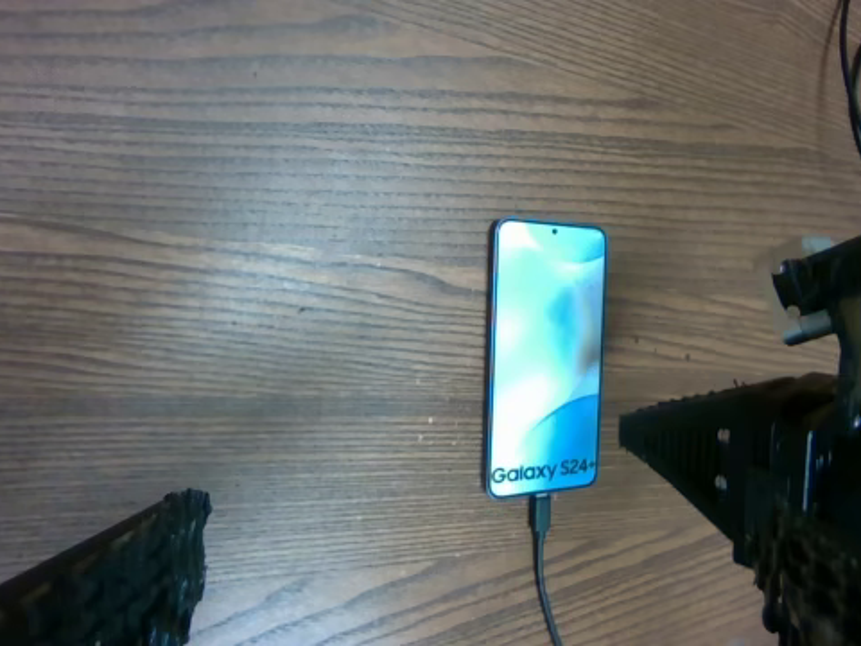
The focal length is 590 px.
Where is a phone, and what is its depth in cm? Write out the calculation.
Position in the image: (547, 257)
Endpoints: (540, 492), (550, 223)
Span in the image = √((550 − 540)² + (492 − 223)²) = 269 px
Real span ≈ 15.6 cm
Depth = focal length × real span ÷ span in the image = 590 × 15.6 ÷ 269 = 34.2 cm
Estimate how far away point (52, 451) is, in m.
0.242
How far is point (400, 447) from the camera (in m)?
0.311
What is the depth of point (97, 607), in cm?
7.2
